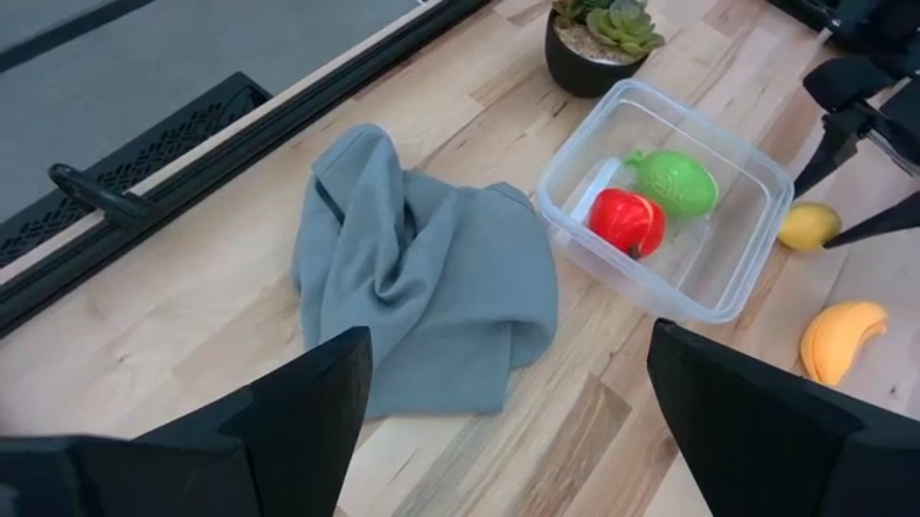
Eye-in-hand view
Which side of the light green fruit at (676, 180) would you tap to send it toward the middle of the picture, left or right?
right

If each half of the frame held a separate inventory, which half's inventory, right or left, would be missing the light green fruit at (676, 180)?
left

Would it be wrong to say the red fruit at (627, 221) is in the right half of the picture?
no

